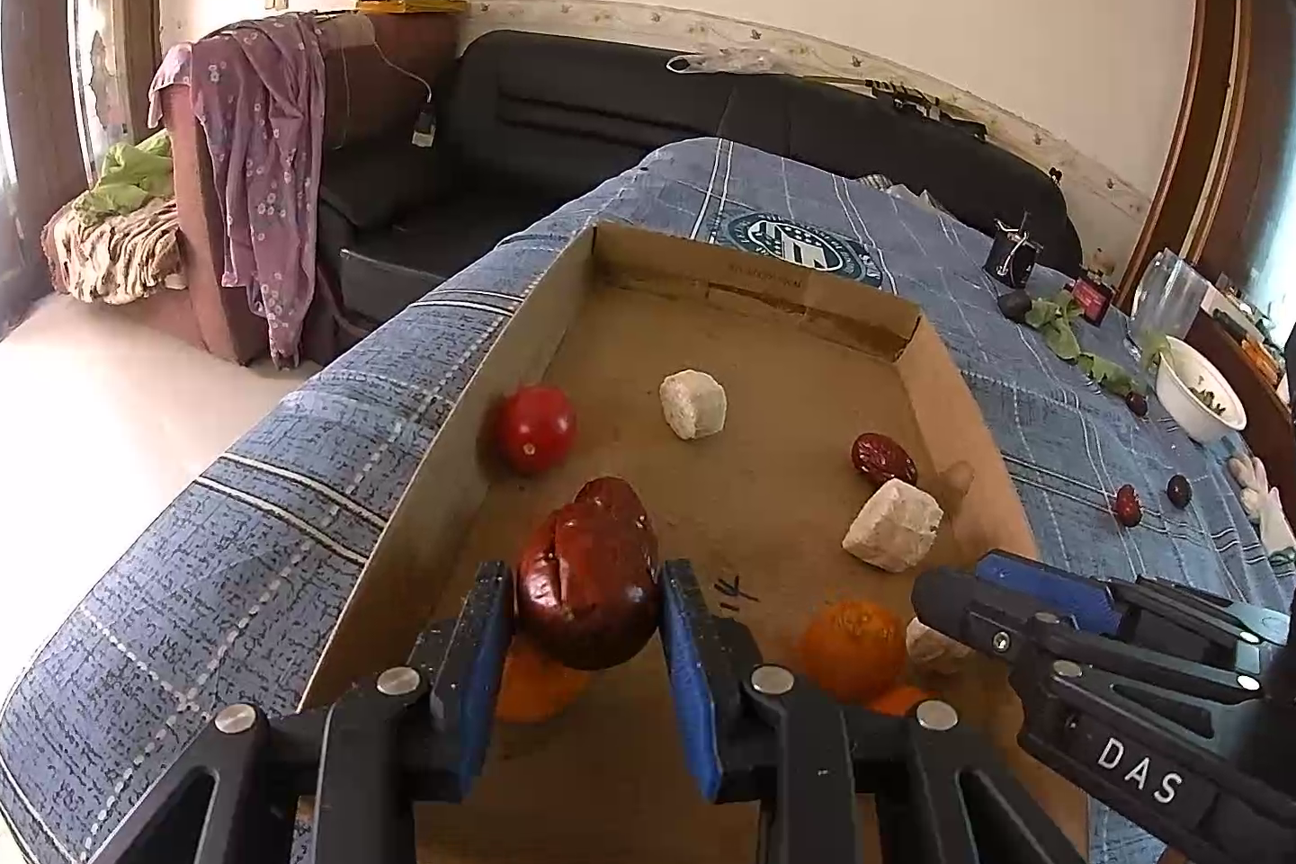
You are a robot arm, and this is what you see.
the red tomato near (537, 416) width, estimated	2.7 cm
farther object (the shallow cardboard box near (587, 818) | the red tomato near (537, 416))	the red tomato
